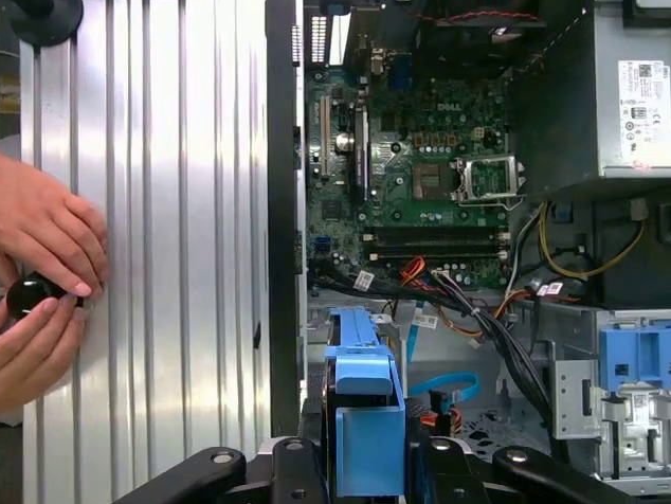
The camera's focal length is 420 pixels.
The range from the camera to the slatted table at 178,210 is 467 millimetres.
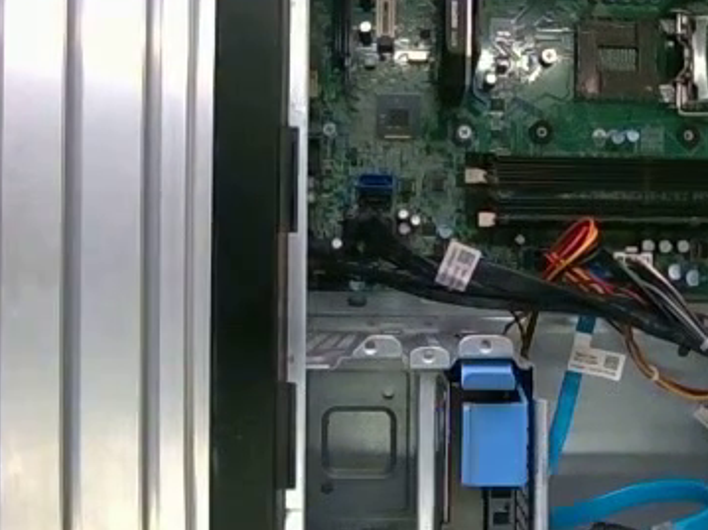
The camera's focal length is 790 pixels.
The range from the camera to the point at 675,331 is 322 millimetres.
